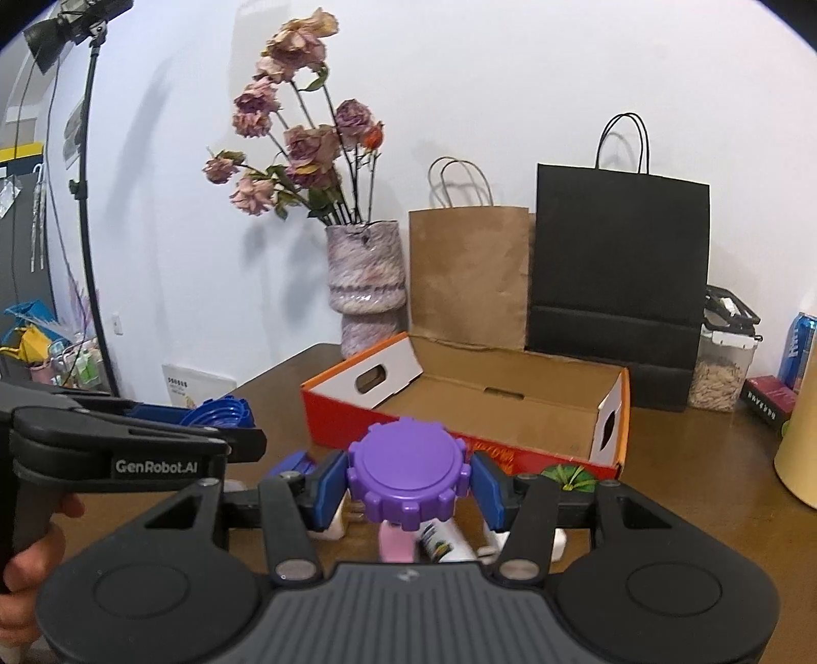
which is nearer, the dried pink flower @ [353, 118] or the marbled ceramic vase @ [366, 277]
the dried pink flower
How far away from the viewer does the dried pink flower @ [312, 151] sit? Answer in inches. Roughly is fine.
17 inches
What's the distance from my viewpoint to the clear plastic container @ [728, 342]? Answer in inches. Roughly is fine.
15 inches
